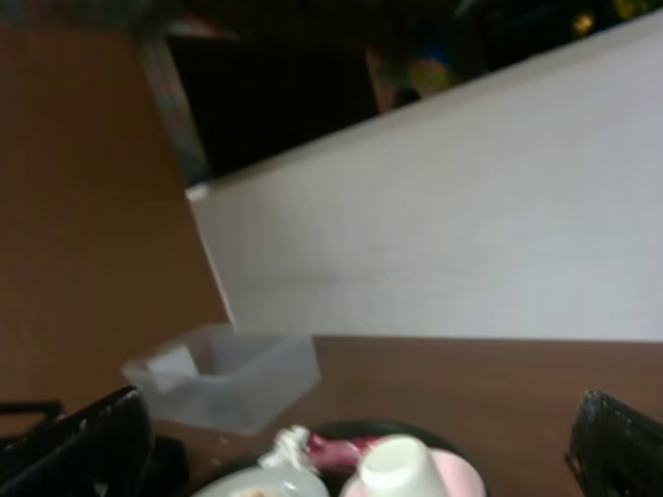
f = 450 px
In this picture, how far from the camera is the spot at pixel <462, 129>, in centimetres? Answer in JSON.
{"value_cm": 61.8}
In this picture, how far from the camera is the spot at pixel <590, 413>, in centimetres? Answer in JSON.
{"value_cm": 8.6}
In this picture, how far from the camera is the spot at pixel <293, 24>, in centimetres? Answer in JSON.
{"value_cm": 117.4}
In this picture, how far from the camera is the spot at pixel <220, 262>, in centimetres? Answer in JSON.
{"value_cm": 108.7}
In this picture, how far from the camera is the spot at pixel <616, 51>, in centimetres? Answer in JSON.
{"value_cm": 47.7}
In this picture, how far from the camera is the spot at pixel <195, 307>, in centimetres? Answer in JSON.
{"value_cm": 107.9}
